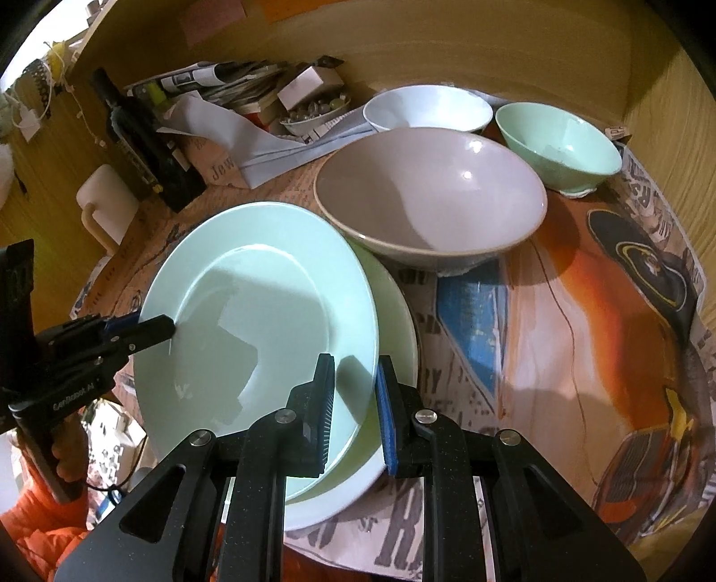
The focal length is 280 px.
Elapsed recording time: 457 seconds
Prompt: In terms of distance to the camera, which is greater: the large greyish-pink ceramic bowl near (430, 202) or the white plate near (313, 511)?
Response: Looks like the large greyish-pink ceramic bowl.

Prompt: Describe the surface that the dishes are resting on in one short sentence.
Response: The dishes are on a surface covered with printed paper or cloth showing lettering and colourful pictures.

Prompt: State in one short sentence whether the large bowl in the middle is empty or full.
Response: The large bowl in the middle is empty.

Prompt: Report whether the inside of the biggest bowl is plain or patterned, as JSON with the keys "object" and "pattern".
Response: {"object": "biggest bowl", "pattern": "plain"}

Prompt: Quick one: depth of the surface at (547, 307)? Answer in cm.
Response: 14.6 centimetres from the camera.

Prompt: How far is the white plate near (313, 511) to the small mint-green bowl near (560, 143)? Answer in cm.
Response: Approximately 40.7 centimetres.

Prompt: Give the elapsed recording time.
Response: 457 seconds

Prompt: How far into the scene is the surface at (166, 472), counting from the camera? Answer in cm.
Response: Roughly 4.9 centimetres.

